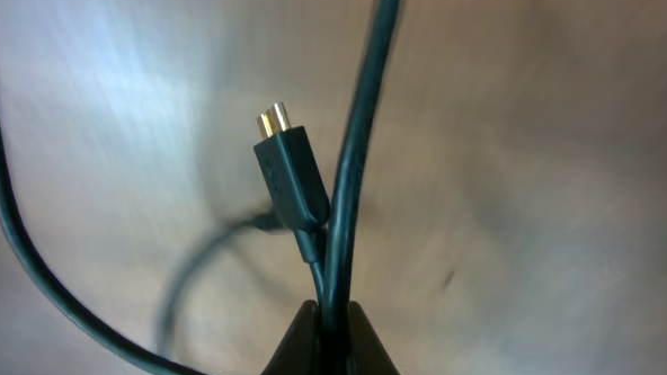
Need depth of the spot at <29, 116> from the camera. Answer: It's roughly 7.3 inches from the lens.
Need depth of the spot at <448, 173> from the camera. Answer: It's roughly 6.5 inches from the lens.
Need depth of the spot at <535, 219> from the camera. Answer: It's roughly 6.4 inches from the lens.
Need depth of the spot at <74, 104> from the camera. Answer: It's roughly 7.1 inches from the lens.
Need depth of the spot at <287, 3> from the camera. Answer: It's roughly 6.4 inches from the lens.
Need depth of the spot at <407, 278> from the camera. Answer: It's roughly 6.8 inches from the lens.
